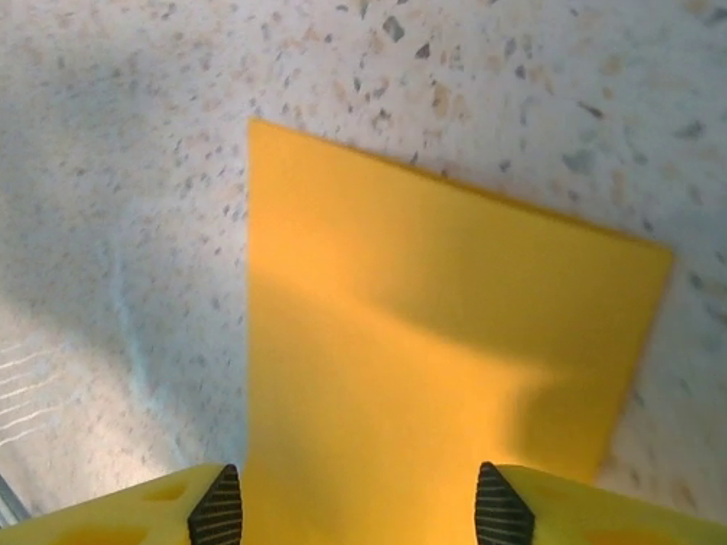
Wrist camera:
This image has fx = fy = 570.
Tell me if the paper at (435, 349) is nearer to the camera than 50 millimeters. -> No.
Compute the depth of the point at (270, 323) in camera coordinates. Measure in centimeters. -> 14.8
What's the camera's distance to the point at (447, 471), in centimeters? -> 11.8
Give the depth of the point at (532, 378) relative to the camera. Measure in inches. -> 3.8
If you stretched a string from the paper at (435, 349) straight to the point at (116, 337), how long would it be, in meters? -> 0.168
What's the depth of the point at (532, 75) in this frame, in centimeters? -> 8.4
